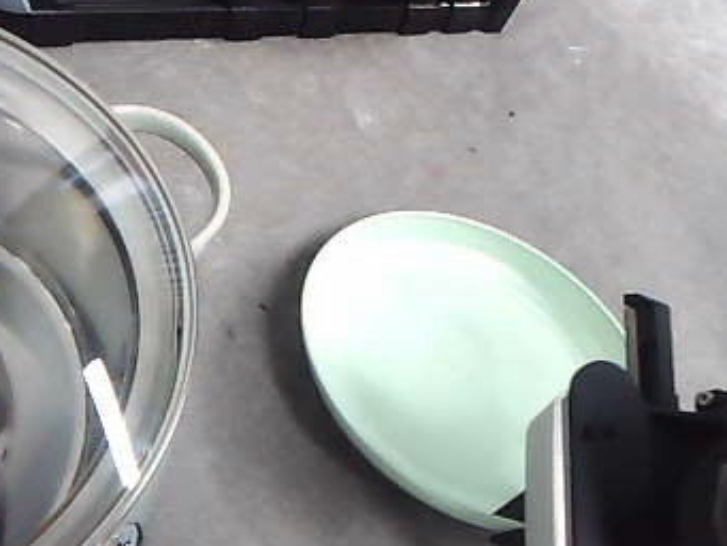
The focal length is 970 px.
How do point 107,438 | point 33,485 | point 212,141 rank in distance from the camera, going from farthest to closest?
point 212,141 > point 33,485 > point 107,438

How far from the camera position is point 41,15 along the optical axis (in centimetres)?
52.8

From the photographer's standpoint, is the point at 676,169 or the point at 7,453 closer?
the point at 7,453

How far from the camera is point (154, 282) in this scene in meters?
0.344

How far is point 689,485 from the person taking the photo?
0.298m

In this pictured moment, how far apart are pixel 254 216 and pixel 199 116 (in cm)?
7.4

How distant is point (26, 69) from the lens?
36.6 centimetres

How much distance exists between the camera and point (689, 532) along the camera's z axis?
0.292m

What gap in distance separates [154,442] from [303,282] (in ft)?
0.762

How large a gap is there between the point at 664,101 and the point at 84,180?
513mm

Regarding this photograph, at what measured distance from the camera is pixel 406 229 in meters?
0.566

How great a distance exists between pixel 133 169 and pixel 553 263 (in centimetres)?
30.0

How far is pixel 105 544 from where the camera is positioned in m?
0.292

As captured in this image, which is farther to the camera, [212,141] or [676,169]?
[676,169]

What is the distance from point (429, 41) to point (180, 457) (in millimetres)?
361

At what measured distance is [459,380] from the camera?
528 millimetres

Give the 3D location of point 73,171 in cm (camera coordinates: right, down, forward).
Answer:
(-10.9, -3.8, 36.7)

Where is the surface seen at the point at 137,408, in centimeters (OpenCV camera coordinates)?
(-7.4, 4.4, 31.7)

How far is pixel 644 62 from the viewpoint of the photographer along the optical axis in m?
0.758

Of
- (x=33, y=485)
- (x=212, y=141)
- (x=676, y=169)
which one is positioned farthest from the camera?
(x=676, y=169)

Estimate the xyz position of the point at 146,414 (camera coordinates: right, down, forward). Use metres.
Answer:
(-0.070, 0.046, 0.313)

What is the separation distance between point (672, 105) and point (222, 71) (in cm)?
35.5
